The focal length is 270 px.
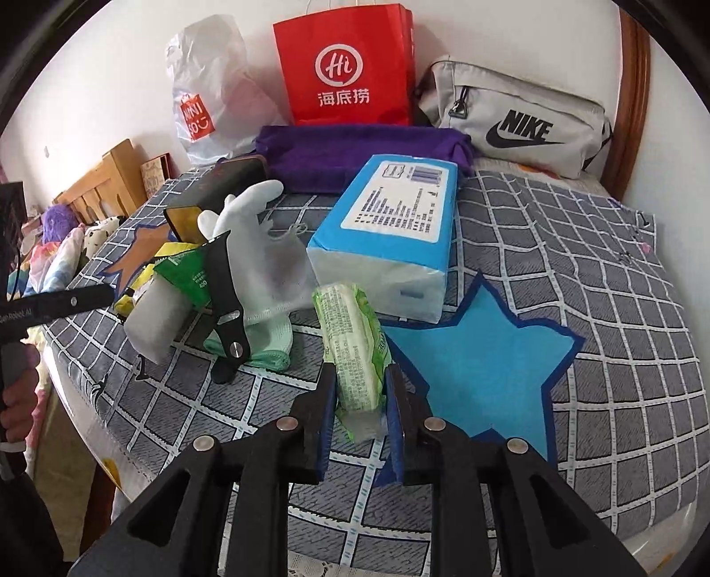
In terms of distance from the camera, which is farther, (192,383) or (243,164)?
(243,164)

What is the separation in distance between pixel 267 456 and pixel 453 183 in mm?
230

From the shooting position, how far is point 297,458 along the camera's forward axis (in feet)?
0.21

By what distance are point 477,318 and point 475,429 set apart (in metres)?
0.08

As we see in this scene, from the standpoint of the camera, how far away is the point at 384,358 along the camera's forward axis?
132 mm

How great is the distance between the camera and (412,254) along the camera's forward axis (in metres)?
0.15

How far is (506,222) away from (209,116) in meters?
0.52

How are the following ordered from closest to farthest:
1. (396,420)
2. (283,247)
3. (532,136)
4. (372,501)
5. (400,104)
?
(396,420), (372,501), (283,247), (532,136), (400,104)

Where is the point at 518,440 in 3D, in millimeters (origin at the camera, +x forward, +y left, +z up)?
(63, -46, -41)

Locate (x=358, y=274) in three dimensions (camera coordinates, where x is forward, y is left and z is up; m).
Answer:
(0.171, 0.002, 0.018)

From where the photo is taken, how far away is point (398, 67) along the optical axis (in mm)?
320

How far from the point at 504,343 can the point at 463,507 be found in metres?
0.14

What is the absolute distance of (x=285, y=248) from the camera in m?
0.26

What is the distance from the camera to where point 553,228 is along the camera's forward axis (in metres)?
0.25

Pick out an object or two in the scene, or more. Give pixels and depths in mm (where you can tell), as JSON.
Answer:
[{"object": "green tissue pack", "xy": [355, 351], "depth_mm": 123}, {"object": "bed", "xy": [621, 275]}]

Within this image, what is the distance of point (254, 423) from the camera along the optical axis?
5.96 inches

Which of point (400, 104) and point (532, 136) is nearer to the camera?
point (532, 136)

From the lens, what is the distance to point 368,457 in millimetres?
134
